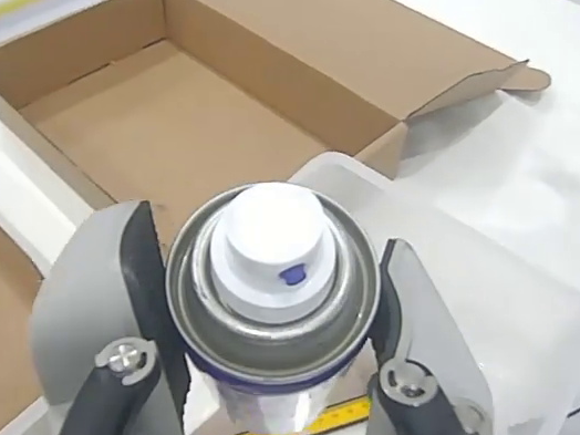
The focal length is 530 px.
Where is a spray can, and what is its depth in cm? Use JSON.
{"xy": [272, 276], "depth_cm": 9.6}
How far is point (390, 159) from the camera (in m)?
0.435
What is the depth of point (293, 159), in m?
0.482
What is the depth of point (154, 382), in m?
0.097
